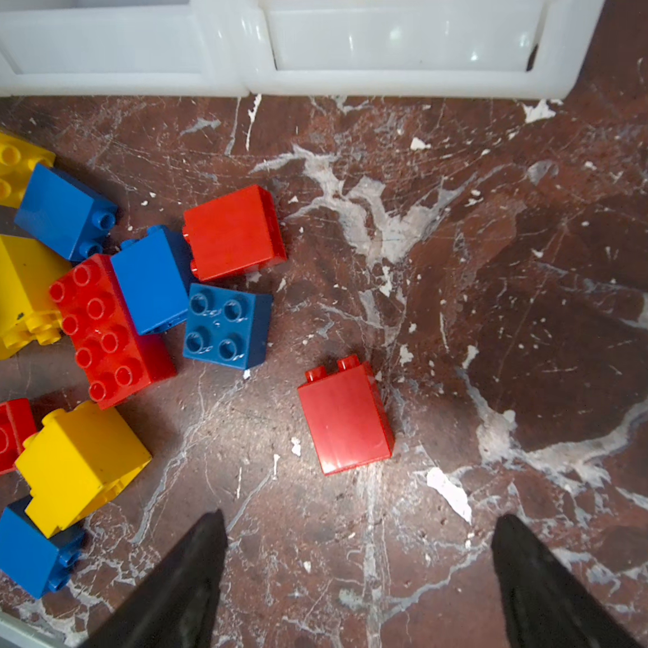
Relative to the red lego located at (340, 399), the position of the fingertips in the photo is lower.
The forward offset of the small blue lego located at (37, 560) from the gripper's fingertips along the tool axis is 2.4 inches.
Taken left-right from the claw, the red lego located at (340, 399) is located 0.2 inches to the left.
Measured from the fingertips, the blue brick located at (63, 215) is 7.7 inches away.
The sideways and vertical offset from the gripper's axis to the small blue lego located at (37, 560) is 6.5 inches to the left and 4.3 inches down.
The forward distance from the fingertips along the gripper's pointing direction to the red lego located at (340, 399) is 2.7 inches.
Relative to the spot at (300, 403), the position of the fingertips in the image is lower.
